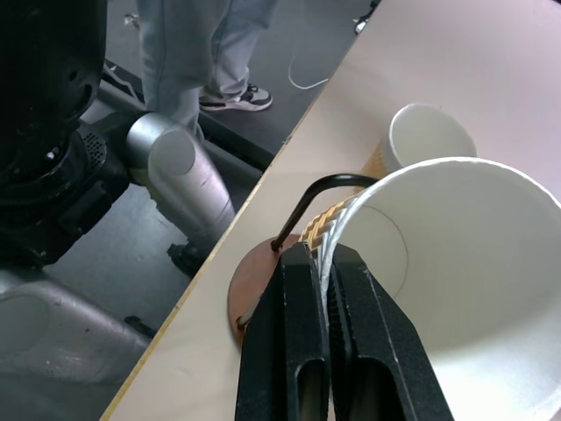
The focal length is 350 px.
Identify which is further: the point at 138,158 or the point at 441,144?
the point at 138,158

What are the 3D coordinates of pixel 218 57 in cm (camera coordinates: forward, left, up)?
(91.8, 15.5, 41.1)

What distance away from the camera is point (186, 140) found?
0.425m

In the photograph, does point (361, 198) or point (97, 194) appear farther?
point (97, 194)

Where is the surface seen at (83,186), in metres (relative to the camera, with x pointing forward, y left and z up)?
(0.331, 0.186, 0.024)

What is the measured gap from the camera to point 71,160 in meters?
0.308

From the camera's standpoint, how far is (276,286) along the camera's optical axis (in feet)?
0.245

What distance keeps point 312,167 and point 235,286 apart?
0.442ft

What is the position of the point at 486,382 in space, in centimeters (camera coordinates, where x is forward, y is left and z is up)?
(10.4, -6.4, -5.2)

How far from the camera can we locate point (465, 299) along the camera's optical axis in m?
0.124

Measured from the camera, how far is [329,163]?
33.0 centimetres

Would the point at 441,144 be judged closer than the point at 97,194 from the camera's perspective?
Yes

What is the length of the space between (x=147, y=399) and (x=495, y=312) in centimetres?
21.3

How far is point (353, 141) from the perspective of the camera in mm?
346

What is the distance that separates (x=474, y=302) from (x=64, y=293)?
397 mm

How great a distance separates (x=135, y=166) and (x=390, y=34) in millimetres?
350

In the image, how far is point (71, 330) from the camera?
37.6 centimetres

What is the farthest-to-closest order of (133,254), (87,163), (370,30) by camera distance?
(133,254) > (370,30) > (87,163)

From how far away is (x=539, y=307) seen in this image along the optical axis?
10.3 cm

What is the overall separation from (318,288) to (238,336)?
0.639ft

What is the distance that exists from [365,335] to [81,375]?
47.8cm

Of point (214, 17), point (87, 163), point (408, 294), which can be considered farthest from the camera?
point (214, 17)

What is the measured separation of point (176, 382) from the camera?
23.2 cm
